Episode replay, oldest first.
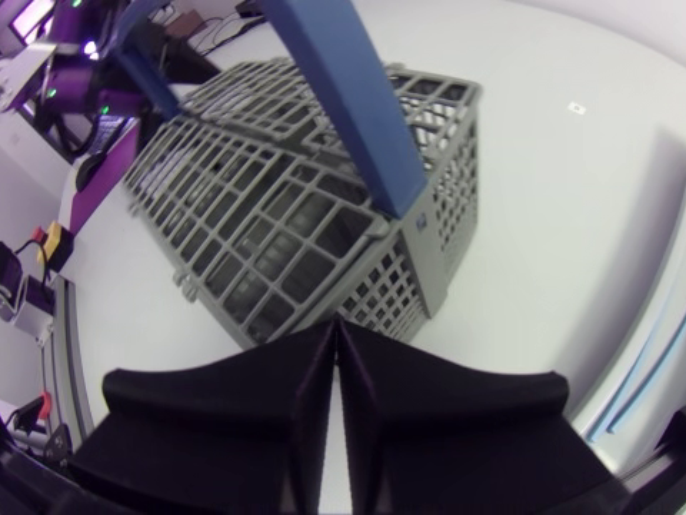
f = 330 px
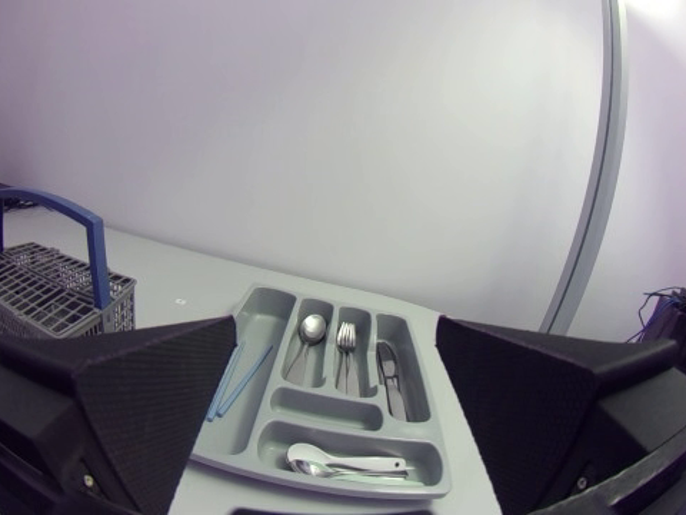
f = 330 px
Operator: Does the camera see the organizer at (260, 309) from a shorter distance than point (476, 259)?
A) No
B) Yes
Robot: B) Yes
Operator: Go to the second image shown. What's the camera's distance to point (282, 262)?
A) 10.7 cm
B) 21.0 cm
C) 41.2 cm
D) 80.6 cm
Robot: D) 80.6 cm
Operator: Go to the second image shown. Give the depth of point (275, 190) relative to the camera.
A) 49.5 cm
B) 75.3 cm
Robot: B) 75.3 cm
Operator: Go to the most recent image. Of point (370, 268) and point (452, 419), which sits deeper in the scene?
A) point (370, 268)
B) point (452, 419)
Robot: A) point (370, 268)
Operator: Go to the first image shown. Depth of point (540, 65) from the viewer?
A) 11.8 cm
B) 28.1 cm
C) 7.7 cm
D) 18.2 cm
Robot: B) 28.1 cm
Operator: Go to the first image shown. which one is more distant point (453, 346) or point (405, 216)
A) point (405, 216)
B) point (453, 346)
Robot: B) point (453, 346)
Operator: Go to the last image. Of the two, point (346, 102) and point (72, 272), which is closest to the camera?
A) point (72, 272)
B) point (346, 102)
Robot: A) point (72, 272)
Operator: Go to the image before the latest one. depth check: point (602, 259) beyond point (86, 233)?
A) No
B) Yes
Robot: A) No
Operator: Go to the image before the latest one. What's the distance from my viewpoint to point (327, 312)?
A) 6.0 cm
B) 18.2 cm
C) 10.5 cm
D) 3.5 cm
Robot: C) 10.5 cm
